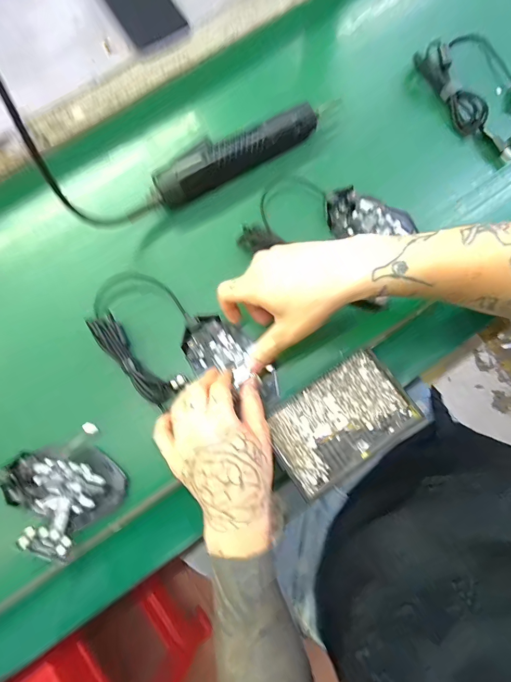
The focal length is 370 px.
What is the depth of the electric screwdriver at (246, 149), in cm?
42.4
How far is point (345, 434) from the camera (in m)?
0.362
